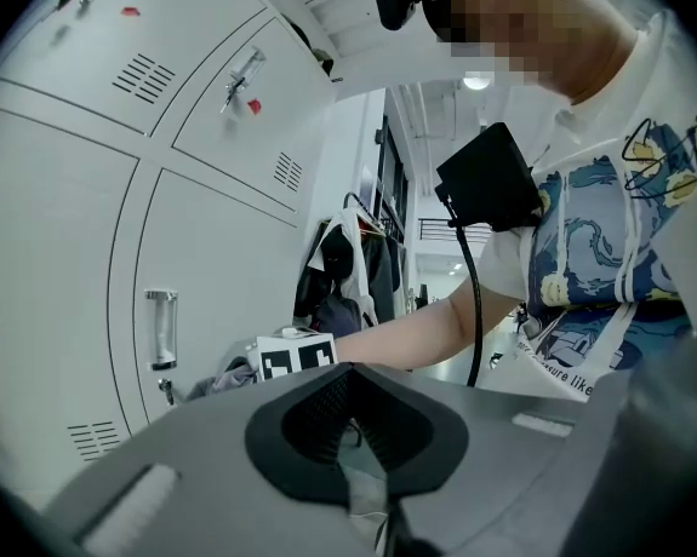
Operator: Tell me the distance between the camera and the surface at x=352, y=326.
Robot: 79.4 centimetres
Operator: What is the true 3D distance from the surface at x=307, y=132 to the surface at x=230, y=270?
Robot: 36.0 centimetres
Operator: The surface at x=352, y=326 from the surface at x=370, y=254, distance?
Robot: 54.3 centimetres
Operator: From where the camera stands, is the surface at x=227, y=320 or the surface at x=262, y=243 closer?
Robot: The surface at x=227, y=320
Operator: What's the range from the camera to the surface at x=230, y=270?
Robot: 26.0 centimetres
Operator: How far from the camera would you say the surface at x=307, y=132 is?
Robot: 36.1 centimetres
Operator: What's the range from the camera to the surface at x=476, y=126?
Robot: 287.3 centimetres
